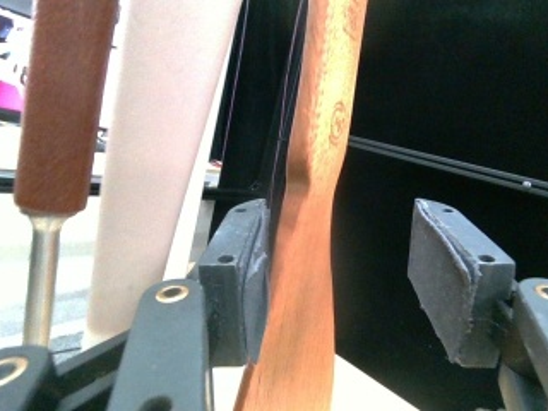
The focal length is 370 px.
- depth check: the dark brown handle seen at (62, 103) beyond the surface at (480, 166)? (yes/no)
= No.
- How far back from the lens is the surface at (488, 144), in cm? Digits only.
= 102.4
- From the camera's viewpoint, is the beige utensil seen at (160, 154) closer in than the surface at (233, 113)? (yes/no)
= Yes.
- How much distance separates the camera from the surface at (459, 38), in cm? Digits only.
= 107.7
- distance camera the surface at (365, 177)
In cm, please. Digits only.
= 130.6
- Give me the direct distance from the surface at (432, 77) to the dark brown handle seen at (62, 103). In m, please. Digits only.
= 1.236
